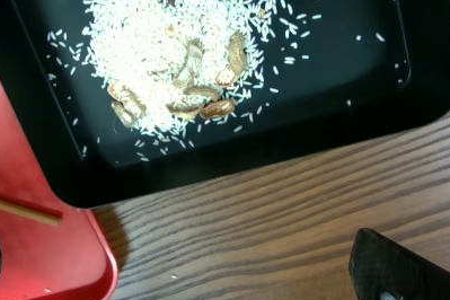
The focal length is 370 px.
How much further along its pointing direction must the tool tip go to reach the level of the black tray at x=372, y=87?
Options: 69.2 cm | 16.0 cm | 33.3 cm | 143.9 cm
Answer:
16.0 cm
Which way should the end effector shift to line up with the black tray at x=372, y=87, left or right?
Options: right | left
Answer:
right
